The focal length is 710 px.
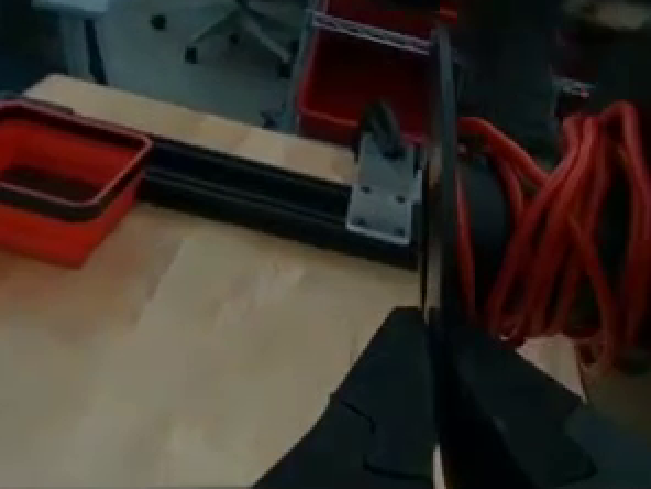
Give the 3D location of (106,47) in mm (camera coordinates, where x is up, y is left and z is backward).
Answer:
(350, 387, -1279)

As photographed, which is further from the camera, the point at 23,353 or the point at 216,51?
the point at 216,51

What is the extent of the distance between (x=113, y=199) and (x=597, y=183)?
39.7 centimetres

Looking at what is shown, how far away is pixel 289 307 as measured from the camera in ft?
1.575

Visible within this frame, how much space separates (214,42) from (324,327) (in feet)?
9.372

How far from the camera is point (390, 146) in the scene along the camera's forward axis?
26.31 inches

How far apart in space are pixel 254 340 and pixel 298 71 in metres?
1.544

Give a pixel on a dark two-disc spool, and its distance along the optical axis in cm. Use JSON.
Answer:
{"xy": [566, 225], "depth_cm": 11.4}

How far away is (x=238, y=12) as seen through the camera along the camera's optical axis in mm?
3075

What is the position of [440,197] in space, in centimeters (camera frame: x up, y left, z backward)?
(0.7, -1.8, -10.7)

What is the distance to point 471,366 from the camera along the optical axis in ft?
0.273

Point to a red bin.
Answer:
(34,177)

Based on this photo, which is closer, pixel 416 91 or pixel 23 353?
pixel 23 353

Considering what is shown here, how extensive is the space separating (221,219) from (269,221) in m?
0.037

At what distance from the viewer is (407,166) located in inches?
25.45

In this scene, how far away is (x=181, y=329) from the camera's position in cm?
44.2

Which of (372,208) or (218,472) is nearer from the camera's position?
(218,472)

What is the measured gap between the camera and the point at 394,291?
521 mm

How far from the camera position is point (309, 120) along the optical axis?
1896 millimetres
